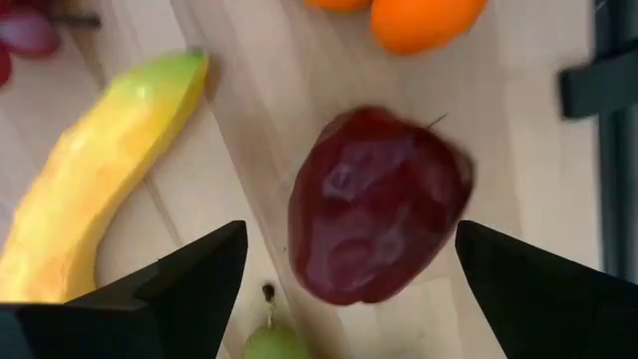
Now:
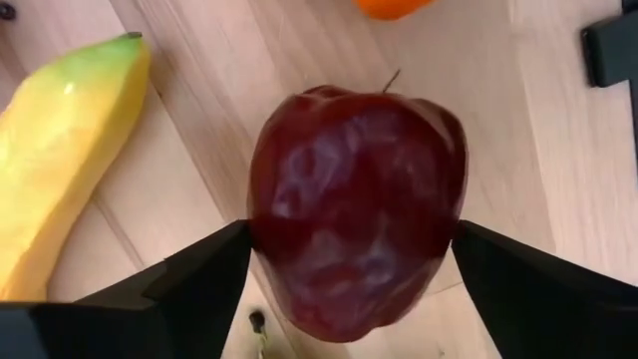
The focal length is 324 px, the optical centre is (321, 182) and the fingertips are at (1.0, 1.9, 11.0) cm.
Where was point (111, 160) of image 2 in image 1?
[164, 150]
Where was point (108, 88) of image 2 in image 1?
[175, 96]
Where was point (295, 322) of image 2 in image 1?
[306, 287]
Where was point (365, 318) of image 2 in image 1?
[362, 287]
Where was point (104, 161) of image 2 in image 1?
[163, 151]
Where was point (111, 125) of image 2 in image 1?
[172, 124]
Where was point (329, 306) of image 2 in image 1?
[339, 270]
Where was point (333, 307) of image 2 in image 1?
[342, 271]
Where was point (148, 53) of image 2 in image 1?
[206, 66]
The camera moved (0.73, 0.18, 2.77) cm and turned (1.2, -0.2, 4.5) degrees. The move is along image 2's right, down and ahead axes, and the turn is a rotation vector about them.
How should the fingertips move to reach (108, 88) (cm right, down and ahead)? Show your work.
In image 1: (175, 96)
Lens distortion: small
Without the rotation = (175, 96) rotated by (-1.2, 0.2, -4.5) degrees = (171, 115)
Shift in x = 171 - 108 = 63 px
Pixels from centre = 171 - 321 = -150 px
Depth = (focal length · move right - pixels from centre · move ahead) / shift = (324 · 0.73 - (-150) · 2.77) / 63 = (236.52 - (-415.5)) / 63 = 652.02 / 63 = 10.3 cm
Right of the camera = (x - centre x) · depth / focal length = (108 - 321) · 10.3 / 324 = -6.8 cm
Down from the camera = (y - centre y) · depth / focal length = (88 - 182) · 10.3 / 324 = -3.0 cm
From the fingertips = (right, down, depth) - fingertips = (-6.8, -3.0, 10.3) - (1.0, 1.9, 11.0) = (-7.8, -4.9, -0.7) cm
Would the fingertips close on that exact spot? no
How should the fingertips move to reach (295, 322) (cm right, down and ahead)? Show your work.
In image 1: (306, 287)
Lens distortion: small
Without the rotation = (306, 287) rotated by (-1.2, 0.2, -4.5) degrees = (316, 295)
Shift in y = 295 - 322 = -27 px
Pixels from centre = 295 - 182 = 113 px
Depth = (focal length · move down - pixels from centre · move ahead) / shift = (324 · 0.18 - 113 · 2.77) / (-27) = (58.32 - 313.01) / (-27) = -254.69 / (-27) = 9.4 cm
Right of the camera = (x - centre x) · depth / focal length = (295 - 321) · 9.4 / 324 = -0.8 cm
Down from the camera = (y - centre y) · depth / focal length = (322 - 182) · 9.4 / 324 = 4.1 cm
From the fingertips = (right, down, depth) - fingertips = (-0.8, 4.1, 9.4) - (1.0, 1.9, 11.0) = (-1.8, 2.2, -1.6) cm
Would the fingertips close on that exact spot? maybe
